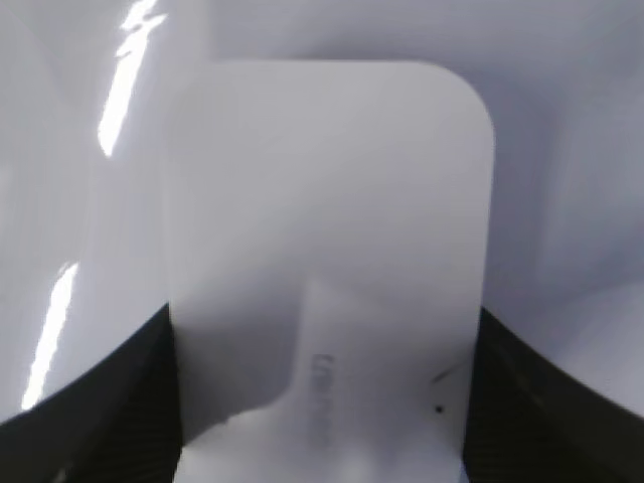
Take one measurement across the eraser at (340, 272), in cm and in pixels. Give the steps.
Physical size ≈ 6.1 cm
Edges: (171, 272), (483, 272)
Size in the image = 483 - 171 = 312 px
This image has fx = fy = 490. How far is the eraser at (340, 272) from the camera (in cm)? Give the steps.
Distance = focal length × physical size / size in the image = 490 × 6.1 / 312 = 9.6 cm
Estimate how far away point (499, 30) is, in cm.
11.0
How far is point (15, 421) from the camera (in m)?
0.070
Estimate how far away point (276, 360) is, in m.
0.104
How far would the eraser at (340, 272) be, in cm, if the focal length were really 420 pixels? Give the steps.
Distance = focal length × physical size / size in the image = 420 × 6.1 / 312 = 8.2 cm
